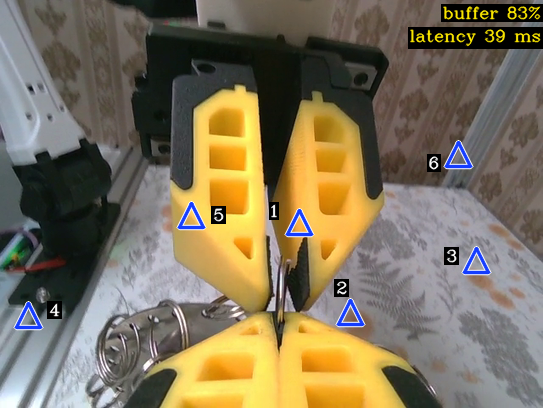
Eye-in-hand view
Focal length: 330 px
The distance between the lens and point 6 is 31.3in.
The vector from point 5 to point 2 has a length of 15.0in.
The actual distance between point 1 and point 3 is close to 22.3in.
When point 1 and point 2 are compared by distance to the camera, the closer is point 1.
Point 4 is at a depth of 14.1in.
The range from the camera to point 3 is 21.8in.
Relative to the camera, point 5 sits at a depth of 3.4in.
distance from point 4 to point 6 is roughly 34.3in
